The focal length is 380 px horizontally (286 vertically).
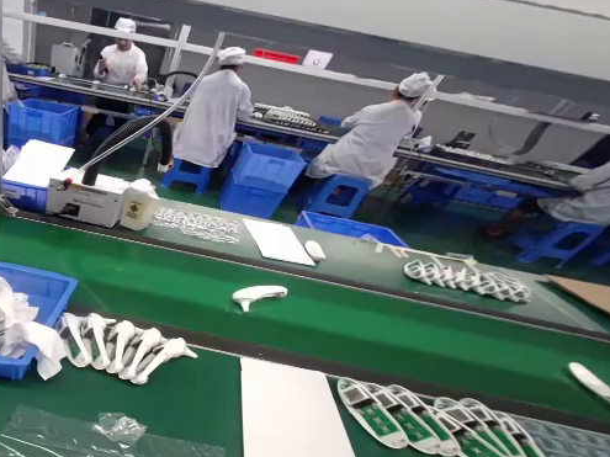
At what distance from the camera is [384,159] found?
3.786m

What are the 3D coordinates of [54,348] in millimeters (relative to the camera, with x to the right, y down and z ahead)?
(-248, 161, 340)

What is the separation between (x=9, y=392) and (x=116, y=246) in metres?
0.570

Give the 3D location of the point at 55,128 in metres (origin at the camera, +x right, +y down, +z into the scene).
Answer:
(-1.705, -1.059, 2.685)

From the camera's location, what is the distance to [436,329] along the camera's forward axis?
0.864 m

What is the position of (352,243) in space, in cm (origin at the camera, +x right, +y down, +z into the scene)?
(12.0, 6.0, 126.9)

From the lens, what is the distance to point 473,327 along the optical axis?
0.929 metres

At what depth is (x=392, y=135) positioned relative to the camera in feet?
12.614

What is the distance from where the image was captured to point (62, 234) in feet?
2.525

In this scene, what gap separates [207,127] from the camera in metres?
3.201

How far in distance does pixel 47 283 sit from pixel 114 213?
35.6 centimetres

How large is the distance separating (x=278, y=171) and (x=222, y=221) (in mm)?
2254

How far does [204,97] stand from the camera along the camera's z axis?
3166 millimetres

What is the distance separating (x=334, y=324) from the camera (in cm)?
73.5

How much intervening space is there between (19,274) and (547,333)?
3.483 ft

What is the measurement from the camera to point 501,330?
972mm
